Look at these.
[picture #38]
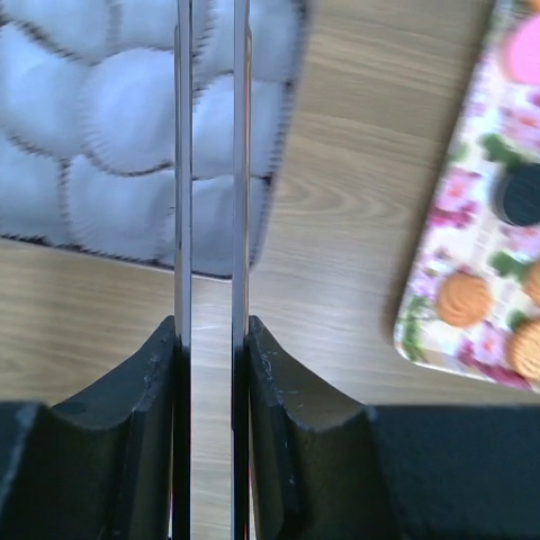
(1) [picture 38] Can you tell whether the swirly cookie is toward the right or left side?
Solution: Right.
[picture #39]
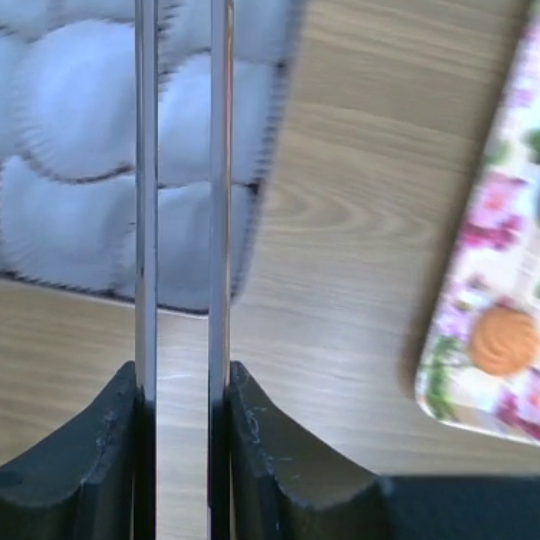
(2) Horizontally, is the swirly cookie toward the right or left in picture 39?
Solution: Right.
